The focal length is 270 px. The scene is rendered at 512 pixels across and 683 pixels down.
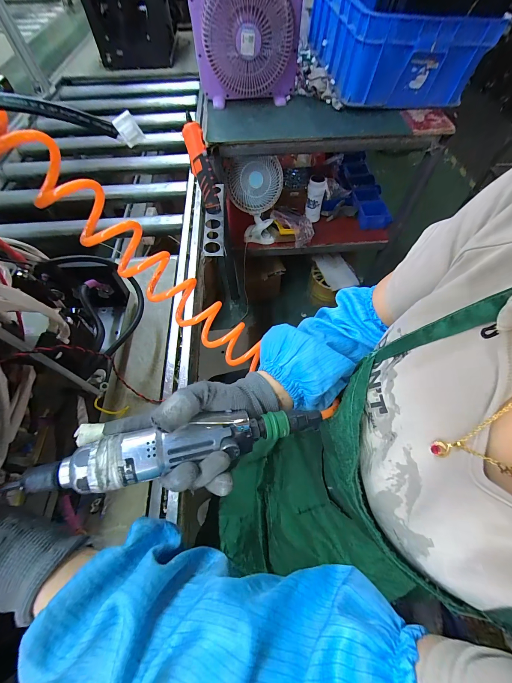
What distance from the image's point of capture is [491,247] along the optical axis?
0.588ft

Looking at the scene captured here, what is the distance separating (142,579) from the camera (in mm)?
176

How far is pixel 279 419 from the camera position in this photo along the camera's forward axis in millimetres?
263

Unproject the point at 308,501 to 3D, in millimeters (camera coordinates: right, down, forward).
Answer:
(78, 236, 392)

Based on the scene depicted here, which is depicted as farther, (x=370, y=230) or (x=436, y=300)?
(x=370, y=230)

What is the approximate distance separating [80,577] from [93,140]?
115.0cm

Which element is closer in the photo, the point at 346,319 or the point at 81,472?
the point at 81,472

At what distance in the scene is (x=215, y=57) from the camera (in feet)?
2.506

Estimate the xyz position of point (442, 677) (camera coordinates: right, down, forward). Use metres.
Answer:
(0.095, 0.171, 0.135)

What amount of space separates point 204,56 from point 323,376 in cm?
102.9

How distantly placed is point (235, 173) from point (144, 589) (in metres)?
1.064

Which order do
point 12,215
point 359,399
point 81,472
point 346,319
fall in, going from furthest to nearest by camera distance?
point 12,215
point 346,319
point 359,399
point 81,472

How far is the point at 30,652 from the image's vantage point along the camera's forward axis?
6.06 inches

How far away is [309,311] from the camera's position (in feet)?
4.600

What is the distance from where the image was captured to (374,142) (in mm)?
825

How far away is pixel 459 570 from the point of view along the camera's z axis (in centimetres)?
16.1

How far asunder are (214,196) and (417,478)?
725mm

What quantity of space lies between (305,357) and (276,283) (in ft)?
3.559

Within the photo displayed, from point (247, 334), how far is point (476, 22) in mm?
1138

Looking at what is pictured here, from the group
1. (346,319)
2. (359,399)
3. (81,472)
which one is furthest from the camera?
(346,319)

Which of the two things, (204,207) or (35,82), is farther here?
(35,82)

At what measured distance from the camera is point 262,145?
80.1 cm

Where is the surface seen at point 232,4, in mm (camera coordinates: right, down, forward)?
(-60, -854, 672)
